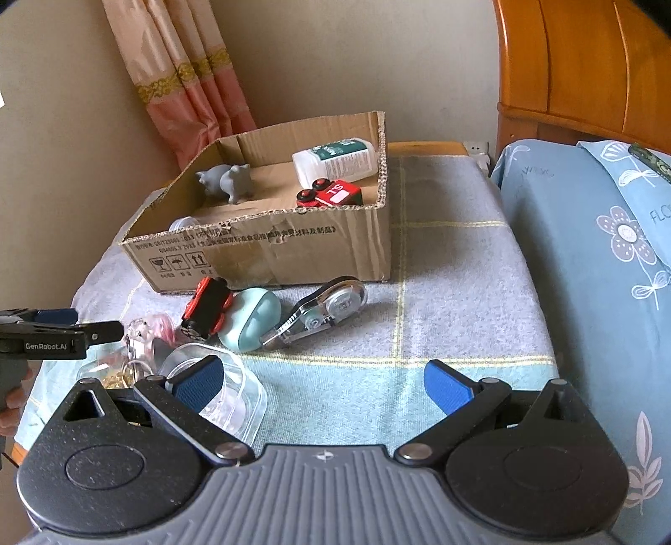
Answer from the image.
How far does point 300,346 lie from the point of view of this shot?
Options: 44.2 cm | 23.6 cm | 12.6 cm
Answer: 23.6 cm
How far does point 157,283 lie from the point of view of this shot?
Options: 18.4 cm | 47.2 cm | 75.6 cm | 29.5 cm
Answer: 29.5 cm
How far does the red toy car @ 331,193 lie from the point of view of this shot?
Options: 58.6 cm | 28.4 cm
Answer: 28.4 cm
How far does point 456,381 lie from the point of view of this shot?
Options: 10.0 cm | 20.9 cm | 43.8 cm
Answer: 10.0 cm
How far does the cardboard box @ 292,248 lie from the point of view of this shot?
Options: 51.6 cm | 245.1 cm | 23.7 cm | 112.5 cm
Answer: 23.7 cm
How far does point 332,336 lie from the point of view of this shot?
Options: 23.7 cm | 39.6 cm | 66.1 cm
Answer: 23.7 cm
